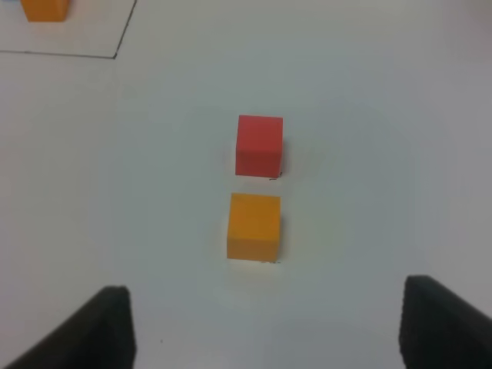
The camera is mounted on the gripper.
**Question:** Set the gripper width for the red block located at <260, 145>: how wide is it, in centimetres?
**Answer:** 4.0

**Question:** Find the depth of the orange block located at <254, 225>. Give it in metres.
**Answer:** 0.367

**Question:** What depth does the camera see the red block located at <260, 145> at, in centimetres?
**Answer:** 41.0

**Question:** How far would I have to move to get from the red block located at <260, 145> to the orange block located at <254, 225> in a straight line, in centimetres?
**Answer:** 7.9

